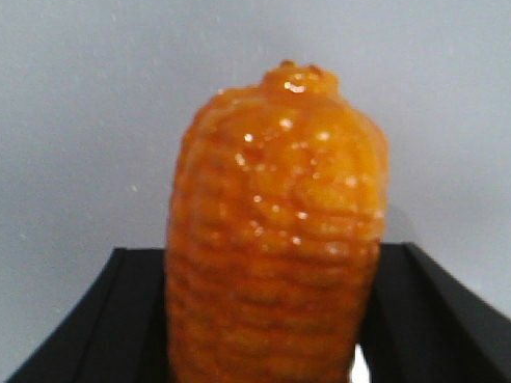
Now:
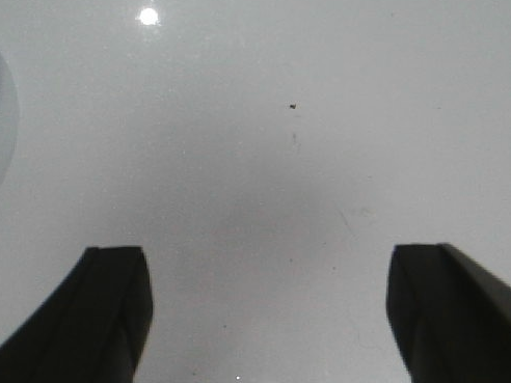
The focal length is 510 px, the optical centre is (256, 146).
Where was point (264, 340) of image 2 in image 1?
out of view
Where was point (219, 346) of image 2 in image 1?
out of view
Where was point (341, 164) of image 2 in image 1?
out of view
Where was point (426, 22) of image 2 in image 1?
out of view
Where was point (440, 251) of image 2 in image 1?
on the gripper
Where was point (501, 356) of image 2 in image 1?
on the gripper
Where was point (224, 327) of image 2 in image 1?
out of view
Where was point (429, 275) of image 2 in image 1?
on the gripper
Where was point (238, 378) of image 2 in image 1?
out of view
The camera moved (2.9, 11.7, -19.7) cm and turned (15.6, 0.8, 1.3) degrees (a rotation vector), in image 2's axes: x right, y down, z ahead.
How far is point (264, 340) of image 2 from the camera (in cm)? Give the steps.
Same point in image 1: out of view, so can't triangulate
Depth by eye ≈ 29.6 cm
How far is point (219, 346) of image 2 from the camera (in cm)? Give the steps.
Same point in image 1: out of view, so can't triangulate
Depth by eye ≈ 29.6 cm
